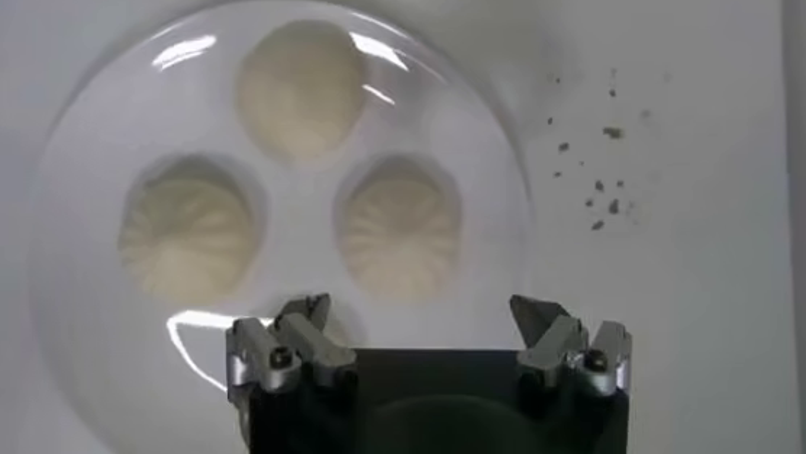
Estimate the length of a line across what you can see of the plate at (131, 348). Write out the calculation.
Real size ≈ 30.8 cm
Edge pixels: (31, 305), (499, 124)
Apparent size = √((499 - 31)² + (305 - 124)²) = 502 px
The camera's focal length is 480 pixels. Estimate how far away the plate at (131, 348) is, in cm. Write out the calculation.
Depth = focal length × real size / apparent size = 480 × 30.8 / 502 = 29.5 cm
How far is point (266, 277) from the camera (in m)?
0.32
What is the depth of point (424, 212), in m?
0.33
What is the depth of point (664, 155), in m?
0.36
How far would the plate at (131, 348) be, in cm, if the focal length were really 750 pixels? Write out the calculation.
Depth = focal length × real size / apparent size = 750 × 30.8 / 502 = 46.0 cm
